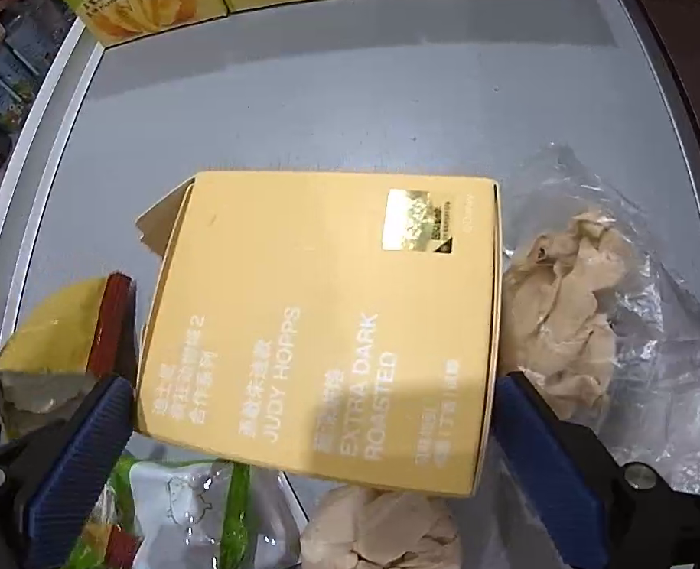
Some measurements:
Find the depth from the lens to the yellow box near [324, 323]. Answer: ~10.3cm
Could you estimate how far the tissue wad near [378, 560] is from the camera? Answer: ~13.3cm
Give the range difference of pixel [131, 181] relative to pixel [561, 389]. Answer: ~11.4cm
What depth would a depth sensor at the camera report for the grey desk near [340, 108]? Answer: ~21.6cm
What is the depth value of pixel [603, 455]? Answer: ~7.7cm
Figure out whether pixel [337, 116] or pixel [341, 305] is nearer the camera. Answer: Pixel [341, 305]
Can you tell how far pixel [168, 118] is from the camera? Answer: ~23.7cm
